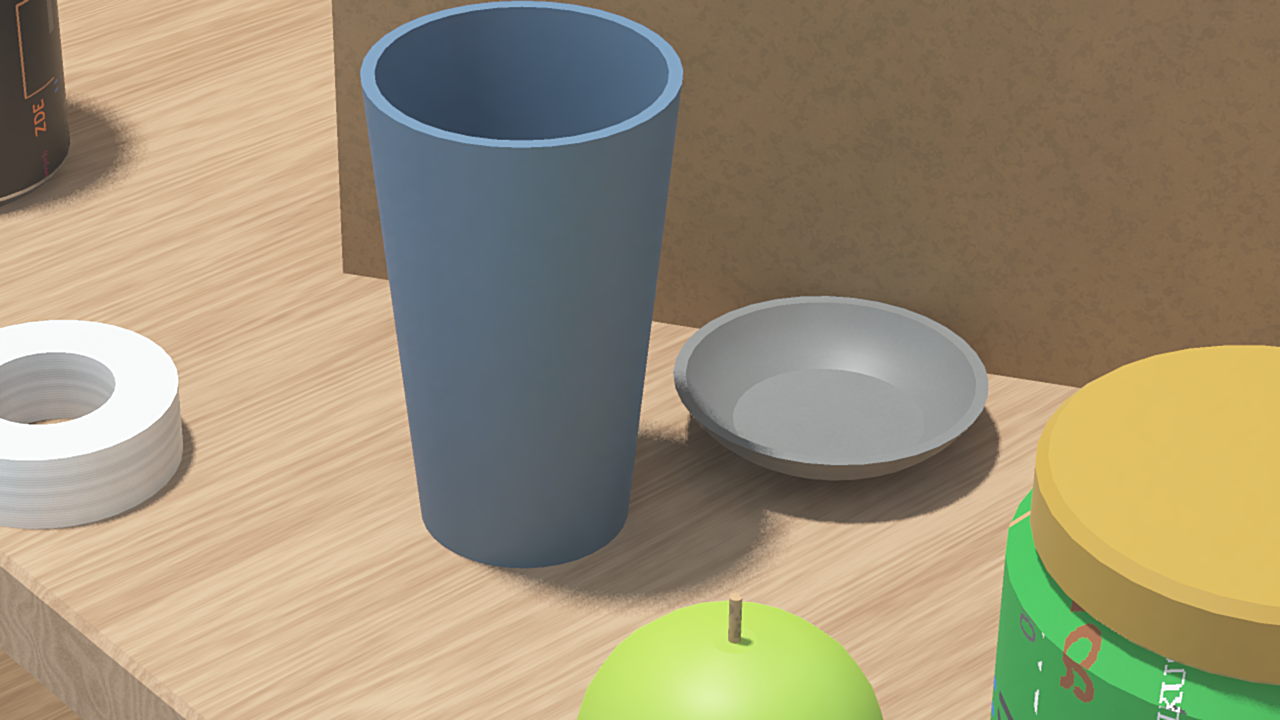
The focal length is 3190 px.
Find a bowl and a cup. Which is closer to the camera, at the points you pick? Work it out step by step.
Bowl: at (830, 386), depth ≈ 78.2 cm
Cup: at (522, 263), depth ≈ 67.1 cm
Comparison: 67.1 < 78.2
Closer: cup
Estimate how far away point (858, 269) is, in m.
0.790
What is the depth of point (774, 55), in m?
0.766
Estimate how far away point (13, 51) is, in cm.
83.7
